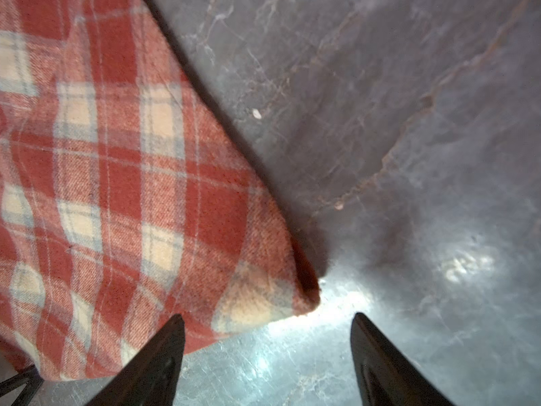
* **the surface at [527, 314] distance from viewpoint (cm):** 9.6
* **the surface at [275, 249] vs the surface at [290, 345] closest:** surface at [275, 249]
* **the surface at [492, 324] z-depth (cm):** 10.1
